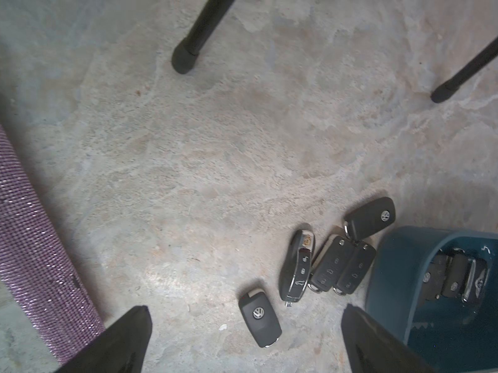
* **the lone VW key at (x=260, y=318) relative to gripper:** right: 0.6 inches, down: 4.8 inches and forward: 3.2 inches
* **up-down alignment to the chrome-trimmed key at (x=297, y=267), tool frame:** down: 3.1 inches
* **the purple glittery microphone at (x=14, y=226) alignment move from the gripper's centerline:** left: 6.4 inches and up: 0.2 inches
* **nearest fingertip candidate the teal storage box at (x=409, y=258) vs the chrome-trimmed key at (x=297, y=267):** the chrome-trimmed key
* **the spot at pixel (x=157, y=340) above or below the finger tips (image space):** below
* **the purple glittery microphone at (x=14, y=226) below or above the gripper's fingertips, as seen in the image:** above
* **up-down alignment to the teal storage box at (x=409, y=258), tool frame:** down: 2.8 inches
